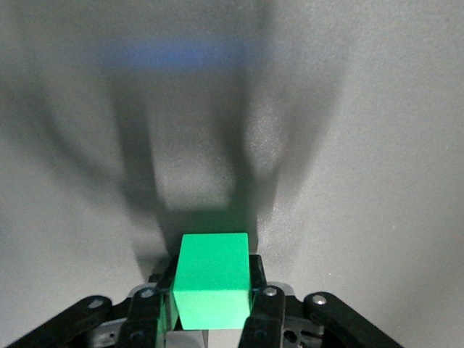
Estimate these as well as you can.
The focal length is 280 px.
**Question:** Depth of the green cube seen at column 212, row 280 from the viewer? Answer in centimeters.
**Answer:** 12.8 cm.

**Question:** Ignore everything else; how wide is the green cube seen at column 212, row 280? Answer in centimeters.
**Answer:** 3.5 cm.

